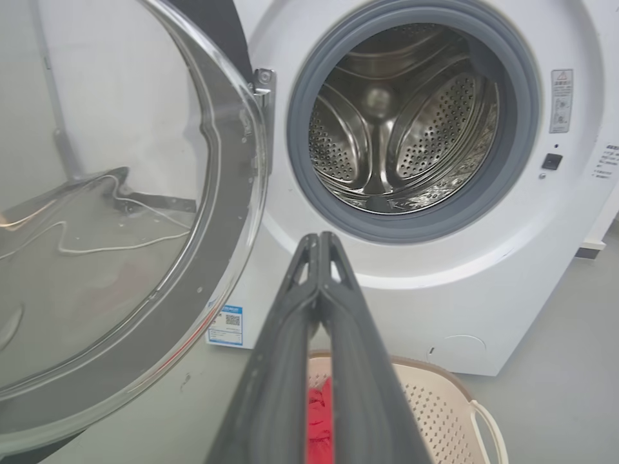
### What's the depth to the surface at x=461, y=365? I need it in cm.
63.6 cm

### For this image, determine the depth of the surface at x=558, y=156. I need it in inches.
16.5 in

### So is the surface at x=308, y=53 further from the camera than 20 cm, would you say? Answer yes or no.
yes

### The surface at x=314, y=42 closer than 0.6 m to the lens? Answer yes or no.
yes

